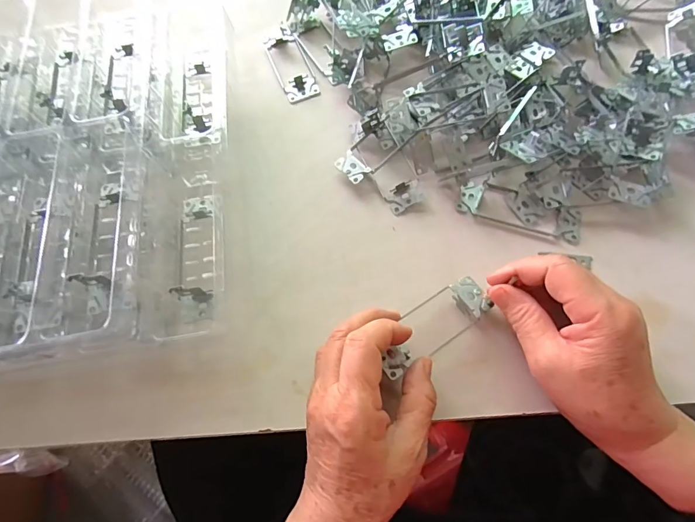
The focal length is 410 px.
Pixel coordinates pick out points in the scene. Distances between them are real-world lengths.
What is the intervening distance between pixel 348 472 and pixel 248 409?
10.4 cm

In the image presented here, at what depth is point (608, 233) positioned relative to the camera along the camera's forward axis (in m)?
0.35

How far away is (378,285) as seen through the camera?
349 millimetres

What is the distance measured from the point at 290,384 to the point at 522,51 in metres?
0.37

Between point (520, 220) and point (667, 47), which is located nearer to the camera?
point (520, 220)

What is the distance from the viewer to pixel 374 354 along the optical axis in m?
0.26

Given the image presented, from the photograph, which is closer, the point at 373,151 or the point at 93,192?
the point at 93,192

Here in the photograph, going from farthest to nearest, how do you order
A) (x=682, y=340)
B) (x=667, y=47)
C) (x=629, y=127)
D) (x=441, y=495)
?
(x=441, y=495), (x=667, y=47), (x=629, y=127), (x=682, y=340)

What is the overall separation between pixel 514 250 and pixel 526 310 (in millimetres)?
82

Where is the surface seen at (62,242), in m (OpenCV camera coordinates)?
(-0.209, -0.013, 0.300)

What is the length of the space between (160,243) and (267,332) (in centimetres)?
11.0

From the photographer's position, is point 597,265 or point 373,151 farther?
point 373,151

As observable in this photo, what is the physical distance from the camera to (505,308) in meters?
0.30

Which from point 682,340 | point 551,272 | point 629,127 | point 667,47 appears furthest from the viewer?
point 667,47

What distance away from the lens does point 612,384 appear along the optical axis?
0.25 metres

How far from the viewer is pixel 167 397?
12.71 inches

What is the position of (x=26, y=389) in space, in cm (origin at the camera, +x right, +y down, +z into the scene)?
(-25.9, 10.4, 33.1)

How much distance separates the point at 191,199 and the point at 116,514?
1013mm

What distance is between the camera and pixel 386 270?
35.3 centimetres

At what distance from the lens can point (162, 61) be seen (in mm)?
391

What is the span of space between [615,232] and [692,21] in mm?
249

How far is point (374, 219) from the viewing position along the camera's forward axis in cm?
37.2

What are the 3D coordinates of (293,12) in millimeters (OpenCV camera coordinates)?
(-61, -281, 464)
